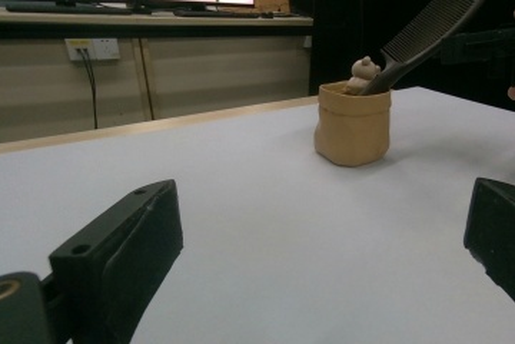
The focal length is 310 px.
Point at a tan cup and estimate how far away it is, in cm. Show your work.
Position in the image: (351, 131)
Endpoints: (320, 122), (388, 126)
Span in pixels = √((388 - 320)² + (126 - 122)²) = 68 px
Actual span ≈ 7.3 cm
Distance from the camera = focal length · actual span / span in pixels = 310 · 7.3 / 68 = 33.3 cm
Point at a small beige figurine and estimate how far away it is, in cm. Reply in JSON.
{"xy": [364, 69], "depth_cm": 33.5}
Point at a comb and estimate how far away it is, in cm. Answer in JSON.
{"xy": [439, 19], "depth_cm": 30.0}
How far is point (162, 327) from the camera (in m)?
0.166
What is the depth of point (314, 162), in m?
0.343
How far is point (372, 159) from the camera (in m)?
0.340
